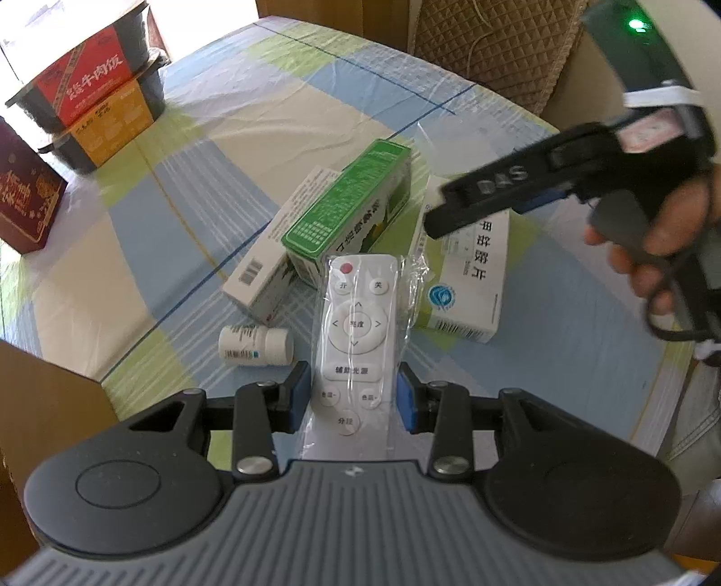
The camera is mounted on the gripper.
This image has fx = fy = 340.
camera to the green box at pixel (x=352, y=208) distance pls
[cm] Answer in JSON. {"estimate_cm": 20.9}
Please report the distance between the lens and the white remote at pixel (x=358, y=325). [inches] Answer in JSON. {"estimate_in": 6.0}
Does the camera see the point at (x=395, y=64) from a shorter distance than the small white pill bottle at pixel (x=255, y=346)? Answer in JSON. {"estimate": false}
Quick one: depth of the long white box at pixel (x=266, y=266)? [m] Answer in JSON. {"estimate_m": 0.214}
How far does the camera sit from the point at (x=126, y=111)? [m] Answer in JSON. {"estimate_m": 0.301}
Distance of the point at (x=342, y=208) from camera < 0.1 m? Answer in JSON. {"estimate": false}
